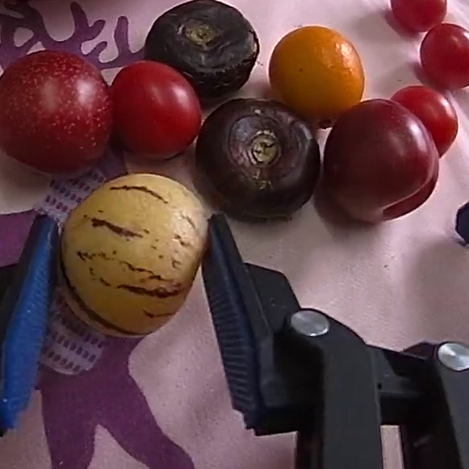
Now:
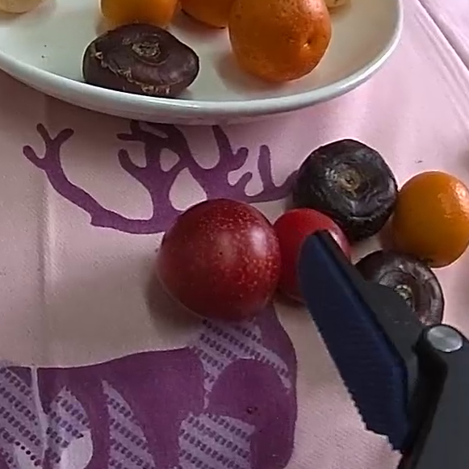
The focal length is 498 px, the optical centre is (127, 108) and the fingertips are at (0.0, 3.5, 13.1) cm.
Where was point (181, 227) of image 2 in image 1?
[2, 81]
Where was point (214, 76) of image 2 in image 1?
out of view
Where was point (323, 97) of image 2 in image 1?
out of view
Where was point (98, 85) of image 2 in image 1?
out of view
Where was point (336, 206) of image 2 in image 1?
[183, 58]
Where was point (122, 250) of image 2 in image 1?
out of view
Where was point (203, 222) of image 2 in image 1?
[22, 73]
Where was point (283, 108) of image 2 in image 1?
out of view
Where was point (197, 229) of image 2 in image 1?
[17, 81]
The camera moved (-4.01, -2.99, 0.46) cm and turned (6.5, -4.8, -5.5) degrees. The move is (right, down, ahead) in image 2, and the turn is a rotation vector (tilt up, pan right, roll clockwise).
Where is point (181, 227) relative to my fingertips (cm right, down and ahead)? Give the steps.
Match in image 1: (2, 81)
Lens distortion: small
With the camera's turn undone = (2, 81) rotated by (-6.5, 4.8, 5.5) degrees = (46, 128)
Shift in x = 46 - 181 = -135 px
Pixels from centre = 46 - 127 = -81 px
Depth = (focal length · move right - pixels from centre · move ahead) / shift = (498 · (-4.01) - (-81) · 0.46) / (-135) = (-1996.98 - (-37.26)) / (-135) = -1959.72 / (-135) = 14.5 cm
Right of the camera = (x - centre x) · depth / focal length = (181 - 127) · 14.5 / 498 = 1.6 cm
Down from the camera = (y - centre y) · depth / focal length = (227 - 108) · 14.5 / 498 = 3.5 cm
Offset = (right, down, depth) - fingertips = (1.6, 3.5, 14.5) - (0.0, 3.5, 13.1) = (1.6, 0.0, 1.4) cm
Is that point where the fingertips would close? maybe
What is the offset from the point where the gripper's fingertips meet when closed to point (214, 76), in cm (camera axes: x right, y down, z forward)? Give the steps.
Match in image 1: out of view, so can't triangulate
Estimated depth ≈ 22.3 cm
Right of the camera = (x - centre x) · depth / focal length = (214 - 127) · 22.3 / 498 = 3.9 cm
Down from the camera = (y - centre y) · depth / focal length = (76 - 108) · 22.3 / 498 = -1.4 cm
Offset = (right, down, depth) - fingertips = (3.9, -1.4, 22.3) - (0.0, 3.5, 13.1) = (3.9, -4.9, 9.2) cm
Is that point where the fingertips would close? no
